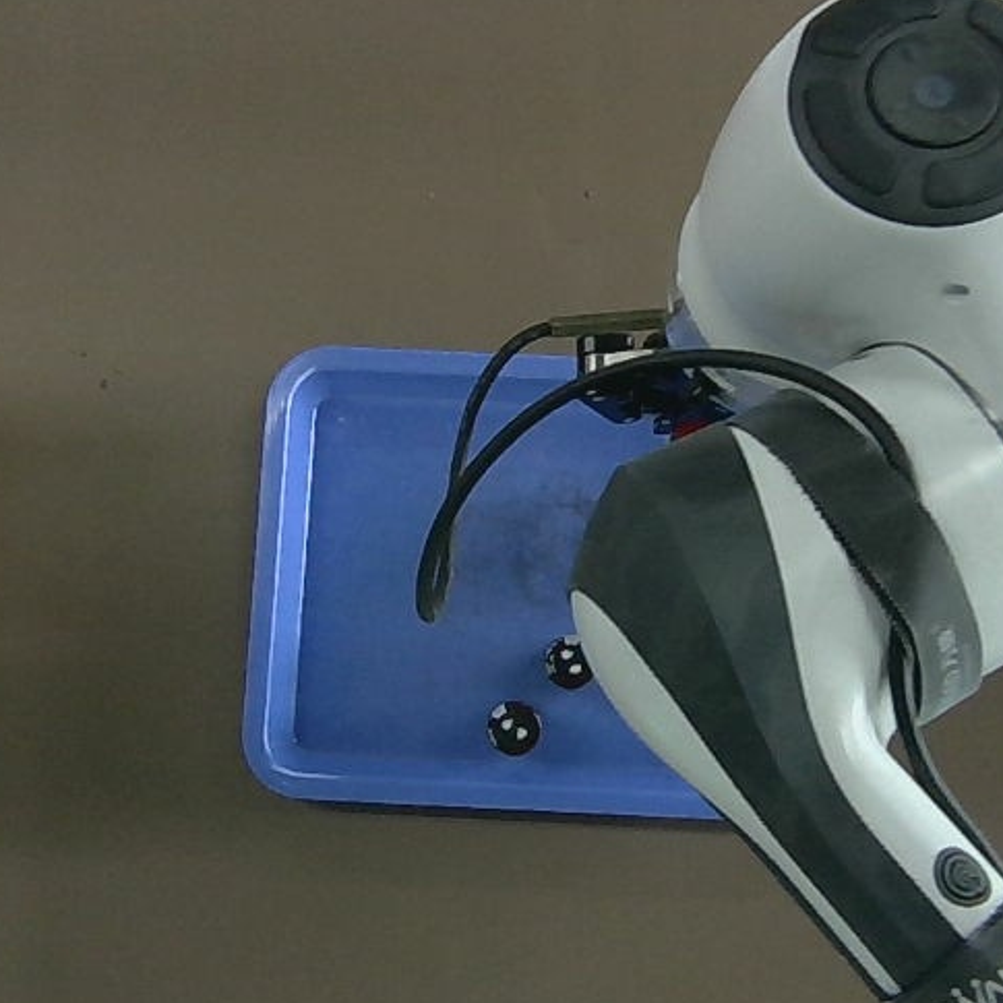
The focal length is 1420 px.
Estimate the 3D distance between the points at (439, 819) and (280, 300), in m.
0.331
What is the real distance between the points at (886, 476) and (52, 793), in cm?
64.2
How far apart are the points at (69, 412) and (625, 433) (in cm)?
34.0
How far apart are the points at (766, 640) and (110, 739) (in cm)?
59.6
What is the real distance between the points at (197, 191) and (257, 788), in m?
0.369
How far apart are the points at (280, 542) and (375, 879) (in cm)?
20.7
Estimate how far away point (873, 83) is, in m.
0.348
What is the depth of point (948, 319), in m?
0.356
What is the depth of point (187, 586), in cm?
84.9
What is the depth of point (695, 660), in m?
0.351
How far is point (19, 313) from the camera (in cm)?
87.3
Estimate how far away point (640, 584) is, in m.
0.359
